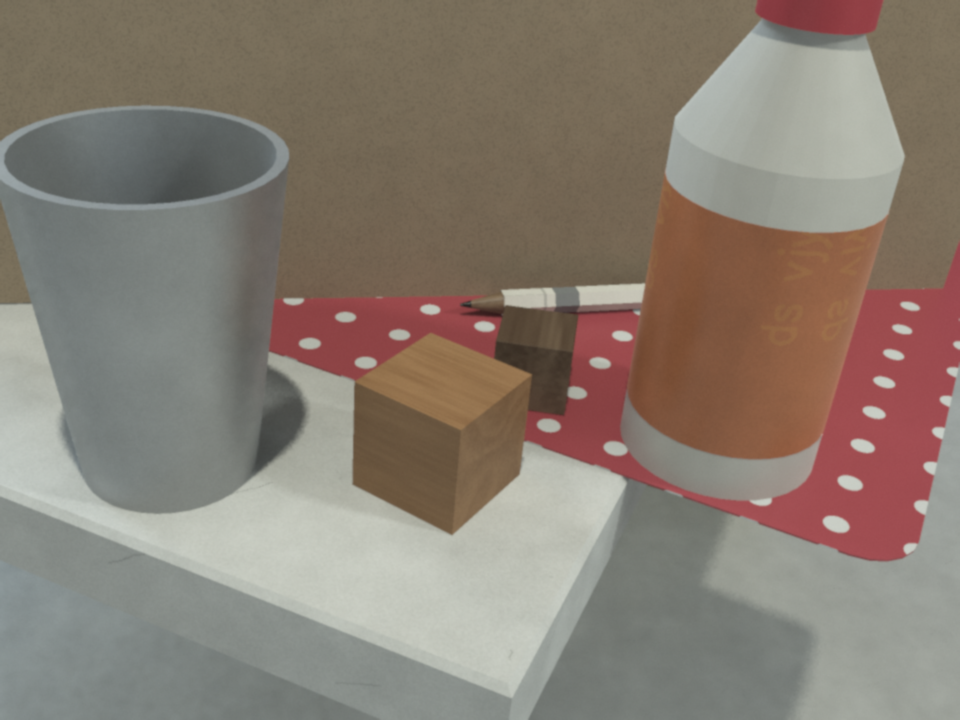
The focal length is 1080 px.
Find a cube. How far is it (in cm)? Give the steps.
Position in the image: (539, 352)
Edge pixels: (494, 354), (570, 365)
Size in the image = sqrt((570 - 494)**2 + (365 - 354)**2) = 77 px
Actual size ~ 2.4 cm
Depth = focal length * actual size / size in the image = 1080 * 2.4 / 77 = 33.7 cm
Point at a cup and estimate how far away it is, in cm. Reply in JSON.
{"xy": [152, 290], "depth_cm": 24.6}
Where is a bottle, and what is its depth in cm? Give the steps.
Position in the image: (762, 254)
Edge pixels: (656, 222), (873, 263)
Size in the image = sqrt((873 - 656)**2 + (263 - 222)**2) = 221 px
Actual size ~ 5.8 cm
Depth = focal length * actual size / size in the image = 1080 * 5.8 / 221 = 28.3 cm
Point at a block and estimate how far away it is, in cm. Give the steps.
Position in the image: (439, 430)
Edge pixels: (403, 510), (469, 349)
Size in the image = sqrt((469 - 403)**2 + (510 - 349)**2) = 174 px
Actual size ~ 4.9 cm
Depth = focal length * actual size / size in the image = 1080 * 4.9 / 174 = 30.4 cm
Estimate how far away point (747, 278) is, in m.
0.28
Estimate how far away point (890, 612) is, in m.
1.29
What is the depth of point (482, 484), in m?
0.30
